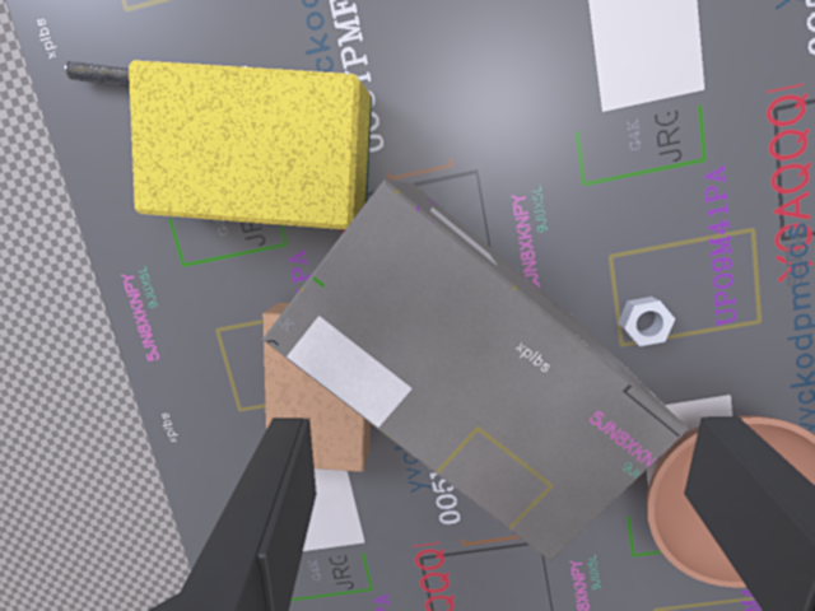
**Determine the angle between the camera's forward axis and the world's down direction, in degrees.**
13

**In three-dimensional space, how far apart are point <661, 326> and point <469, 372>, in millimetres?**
149

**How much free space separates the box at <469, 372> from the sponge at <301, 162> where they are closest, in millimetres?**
7

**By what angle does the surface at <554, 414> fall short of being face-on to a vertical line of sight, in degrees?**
0

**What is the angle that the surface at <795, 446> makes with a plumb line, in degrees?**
37

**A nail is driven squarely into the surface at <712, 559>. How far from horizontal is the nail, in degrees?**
34

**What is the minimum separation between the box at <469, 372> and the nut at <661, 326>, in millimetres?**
21

